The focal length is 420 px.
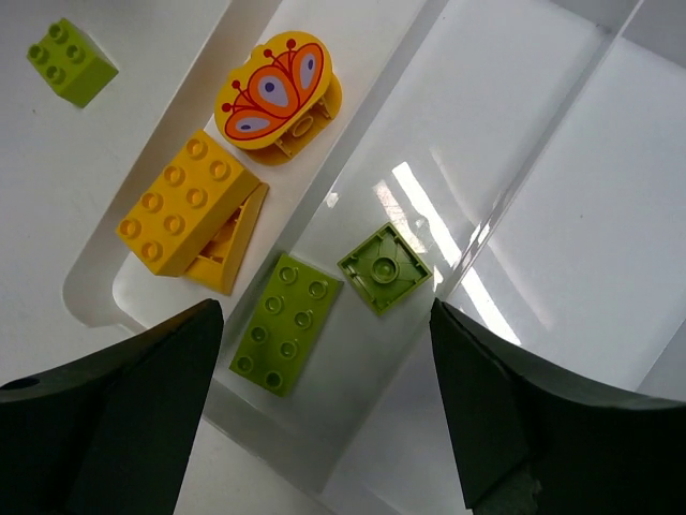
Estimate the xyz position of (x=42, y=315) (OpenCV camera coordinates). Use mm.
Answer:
(-180, 31, 247)

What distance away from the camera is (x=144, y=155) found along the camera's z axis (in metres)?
0.20

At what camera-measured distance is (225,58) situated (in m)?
0.21

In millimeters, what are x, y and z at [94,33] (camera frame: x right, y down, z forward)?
(-149, -137, 248)

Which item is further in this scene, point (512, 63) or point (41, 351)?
point (41, 351)

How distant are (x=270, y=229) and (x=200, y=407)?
0.379 feet

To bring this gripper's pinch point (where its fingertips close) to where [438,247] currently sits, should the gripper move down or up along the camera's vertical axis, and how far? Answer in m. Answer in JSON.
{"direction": "up", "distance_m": 0.025}

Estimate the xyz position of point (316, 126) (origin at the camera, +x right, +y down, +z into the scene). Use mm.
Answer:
(-14, -72, 220)

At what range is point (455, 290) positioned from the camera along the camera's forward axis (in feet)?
0.69

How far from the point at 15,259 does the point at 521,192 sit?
11.51 inches

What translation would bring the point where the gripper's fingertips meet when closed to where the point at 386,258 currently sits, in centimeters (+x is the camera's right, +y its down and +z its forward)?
(2.6, -1.9, 4.7)

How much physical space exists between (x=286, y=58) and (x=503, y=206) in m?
0.13

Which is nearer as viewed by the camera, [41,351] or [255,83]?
[255,83]

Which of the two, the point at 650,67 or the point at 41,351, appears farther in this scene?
the point at 41,351

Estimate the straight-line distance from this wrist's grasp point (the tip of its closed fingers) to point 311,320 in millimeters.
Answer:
52

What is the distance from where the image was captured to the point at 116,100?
0.24 metres

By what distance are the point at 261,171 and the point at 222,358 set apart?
10.3cm

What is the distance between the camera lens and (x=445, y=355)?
0.13 m

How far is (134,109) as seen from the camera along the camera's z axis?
0.797 ft

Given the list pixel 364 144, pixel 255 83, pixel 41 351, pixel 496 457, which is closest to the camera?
pixel 496 457

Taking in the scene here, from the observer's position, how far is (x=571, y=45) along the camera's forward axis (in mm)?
207

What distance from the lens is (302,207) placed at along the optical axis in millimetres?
206

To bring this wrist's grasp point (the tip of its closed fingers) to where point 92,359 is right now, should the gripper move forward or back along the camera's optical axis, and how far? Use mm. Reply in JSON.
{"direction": "back", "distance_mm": 59}

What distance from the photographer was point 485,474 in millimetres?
95

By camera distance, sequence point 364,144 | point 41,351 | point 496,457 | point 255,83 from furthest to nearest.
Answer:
point 41,351 > point 364,144 > point 255,83 > point 496,457

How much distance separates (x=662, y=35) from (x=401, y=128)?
0.414 ft

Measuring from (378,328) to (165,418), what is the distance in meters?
0.13
